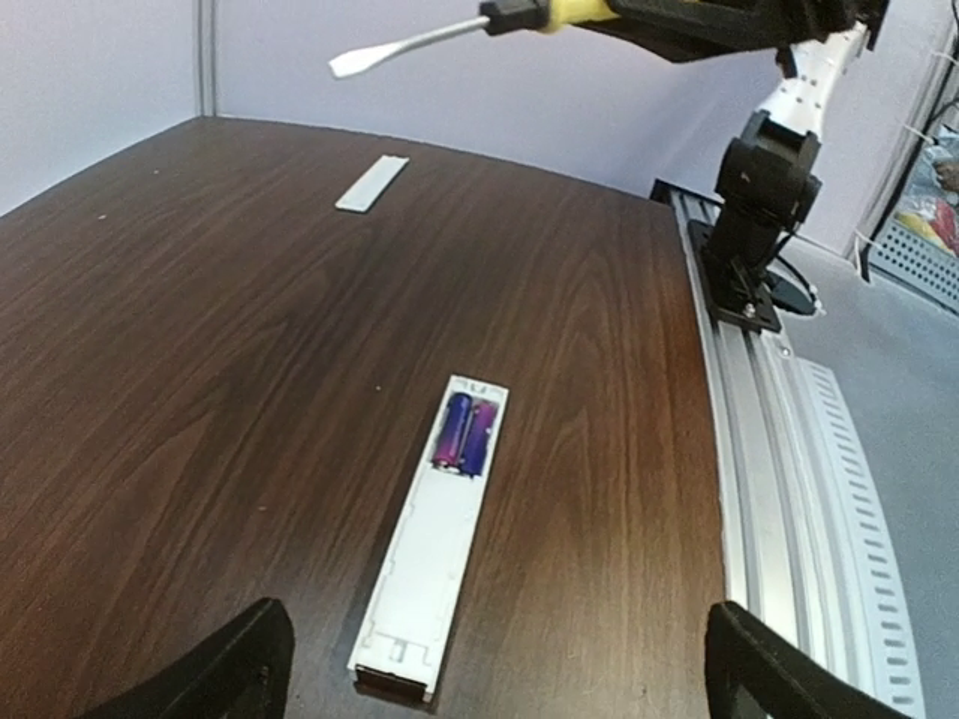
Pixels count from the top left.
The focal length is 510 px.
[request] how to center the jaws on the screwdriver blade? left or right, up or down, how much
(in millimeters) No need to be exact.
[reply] left by 25 millimetres, then up by 120 millimetres
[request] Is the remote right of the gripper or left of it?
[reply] left
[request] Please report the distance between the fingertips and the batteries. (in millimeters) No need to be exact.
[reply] ~134 millimetres
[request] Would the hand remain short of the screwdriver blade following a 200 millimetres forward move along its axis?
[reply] no
